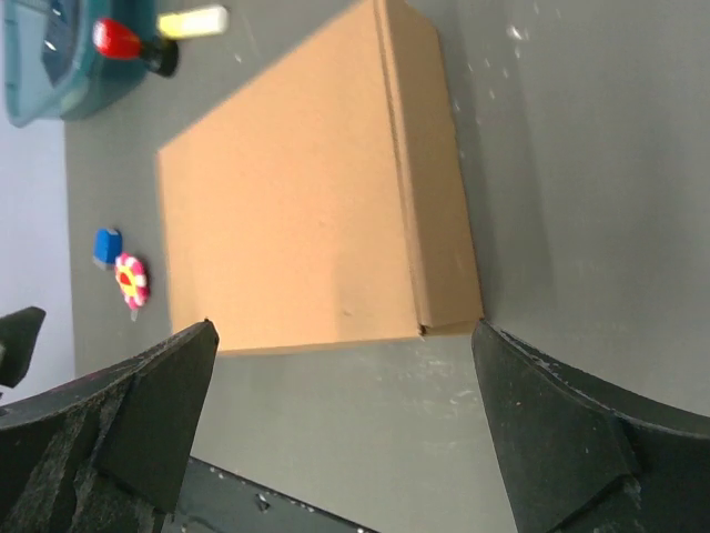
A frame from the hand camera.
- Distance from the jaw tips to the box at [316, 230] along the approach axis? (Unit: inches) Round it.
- 4 in
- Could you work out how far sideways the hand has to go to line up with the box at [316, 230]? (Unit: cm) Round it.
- 2 cm left
